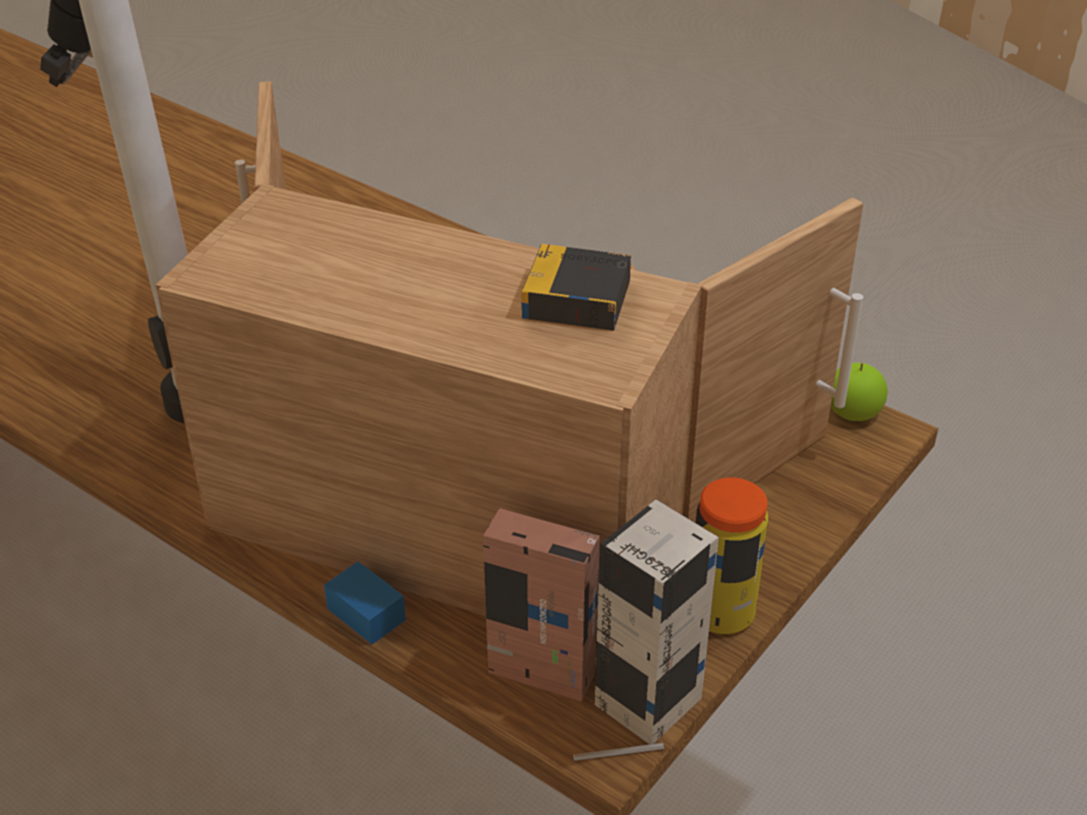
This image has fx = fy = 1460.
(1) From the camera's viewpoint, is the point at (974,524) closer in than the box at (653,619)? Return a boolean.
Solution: False
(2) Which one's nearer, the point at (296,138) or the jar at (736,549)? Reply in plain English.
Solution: Closer: the jar at (736,549)
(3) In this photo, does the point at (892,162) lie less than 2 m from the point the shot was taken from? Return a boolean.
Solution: False
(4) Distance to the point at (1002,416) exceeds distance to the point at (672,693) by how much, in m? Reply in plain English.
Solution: The point at (1002,416) is 1.6 m farther back.
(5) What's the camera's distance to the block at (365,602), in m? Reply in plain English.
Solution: Somewhere near 1.4 m.
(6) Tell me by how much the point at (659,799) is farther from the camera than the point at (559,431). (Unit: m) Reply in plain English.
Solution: Just about 1.0 m.
